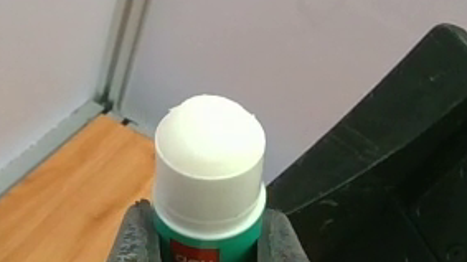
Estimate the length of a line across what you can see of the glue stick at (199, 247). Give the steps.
Real size ≈ 1.6 cm
Edges: (160, 247), (254, 247)
Apparent size = 254 - 160 = 94 px
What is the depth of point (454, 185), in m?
0.188
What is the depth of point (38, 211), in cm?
71.1
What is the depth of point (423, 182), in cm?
19.3
